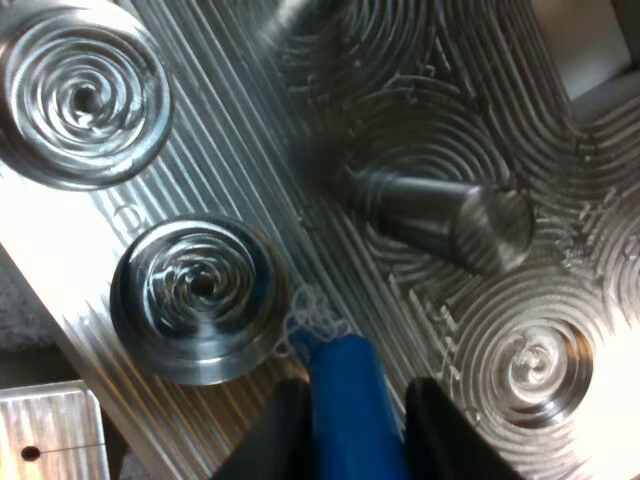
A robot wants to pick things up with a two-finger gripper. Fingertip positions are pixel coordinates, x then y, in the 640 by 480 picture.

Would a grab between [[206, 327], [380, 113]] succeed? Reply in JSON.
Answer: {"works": false, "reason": "slips"}

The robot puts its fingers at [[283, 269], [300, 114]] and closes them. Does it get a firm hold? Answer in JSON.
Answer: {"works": false, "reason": "misses"}

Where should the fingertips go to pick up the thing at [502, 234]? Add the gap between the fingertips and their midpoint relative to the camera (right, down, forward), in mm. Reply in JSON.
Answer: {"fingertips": [[400, 297], [456, 126]], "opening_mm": 40, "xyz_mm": [22, -8, 136]}

